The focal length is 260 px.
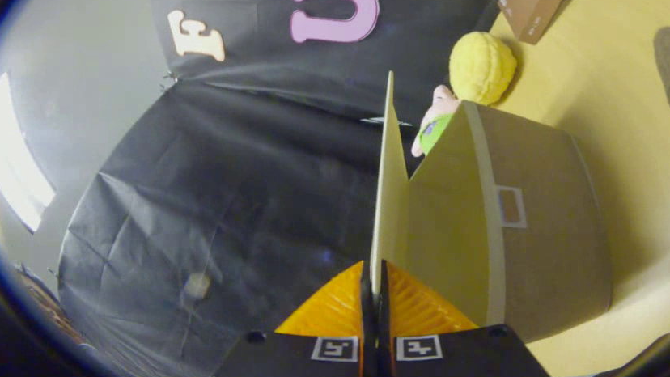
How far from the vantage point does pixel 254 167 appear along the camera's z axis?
0.872 m

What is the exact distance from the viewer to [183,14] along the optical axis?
71.9cm

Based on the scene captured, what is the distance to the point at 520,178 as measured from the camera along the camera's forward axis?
18.0cm

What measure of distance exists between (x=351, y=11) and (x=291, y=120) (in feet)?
1.697

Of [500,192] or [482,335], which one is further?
[500,192]

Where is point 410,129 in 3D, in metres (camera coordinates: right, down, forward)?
(0.302, -0.273, 1.012)

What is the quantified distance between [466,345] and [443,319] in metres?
0.025

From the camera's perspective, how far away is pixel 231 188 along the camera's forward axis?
82.4cm

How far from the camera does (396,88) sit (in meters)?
0.892

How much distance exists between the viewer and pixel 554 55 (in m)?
0.248

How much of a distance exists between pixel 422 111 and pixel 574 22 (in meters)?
0.782

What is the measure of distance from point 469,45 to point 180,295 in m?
1.012

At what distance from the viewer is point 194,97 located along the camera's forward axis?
1.050 m

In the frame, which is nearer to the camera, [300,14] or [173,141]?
[300,14]

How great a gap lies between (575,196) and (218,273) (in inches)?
31.54

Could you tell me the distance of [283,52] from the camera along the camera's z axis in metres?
0.856

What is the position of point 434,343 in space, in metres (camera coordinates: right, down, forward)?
(0.030, 0.061, 0.070)

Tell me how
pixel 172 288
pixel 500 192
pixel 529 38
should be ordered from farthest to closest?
1. pixel 172 288
2. pixel 529 38
3. pixel 500 192

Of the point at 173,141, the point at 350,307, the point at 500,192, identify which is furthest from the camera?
the point at 173,141

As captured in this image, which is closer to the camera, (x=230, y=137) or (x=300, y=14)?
(x=300, y=14)

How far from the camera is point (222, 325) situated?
0.596m

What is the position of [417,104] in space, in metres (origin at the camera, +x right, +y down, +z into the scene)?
(0.313, -0.367, 0.934)

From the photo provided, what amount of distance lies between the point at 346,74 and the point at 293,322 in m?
0.963
